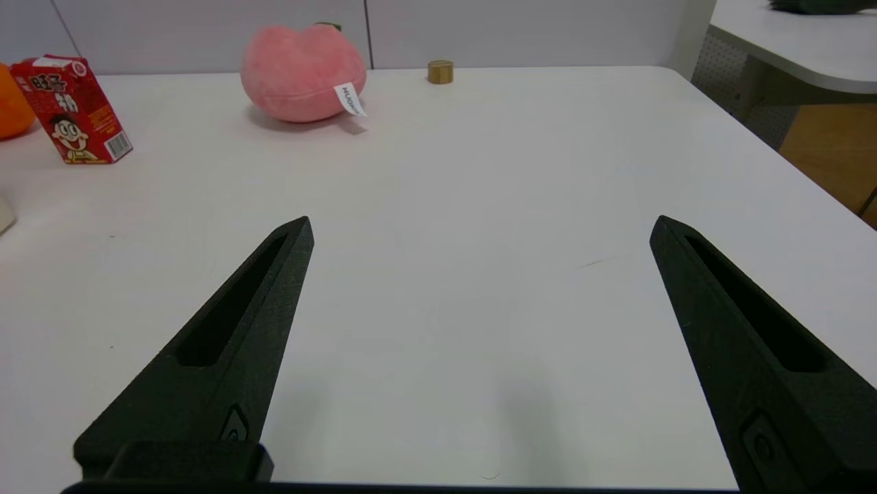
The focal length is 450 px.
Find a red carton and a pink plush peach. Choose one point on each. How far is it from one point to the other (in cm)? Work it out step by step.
Red carton: pixel (70, 109), depth ≈ 37.3 cm
Pink plush peach: pixel (305, 72), depth ≈ 40.8 cm
Offset in the image plane ≈ 19.4 cm
Depth offset = 40.8 - 37.3 = 3.5 cm
Total distance = sqrt(offset in the image plane^2 + depth offset^2) = sqrt(19.4^2 + 3.5^2) = 19.7 cm
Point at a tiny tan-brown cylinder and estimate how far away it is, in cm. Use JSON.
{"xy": [441, 72], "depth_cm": 54.0}
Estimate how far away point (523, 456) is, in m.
0.185
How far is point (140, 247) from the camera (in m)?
0.306
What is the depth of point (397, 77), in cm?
56.9
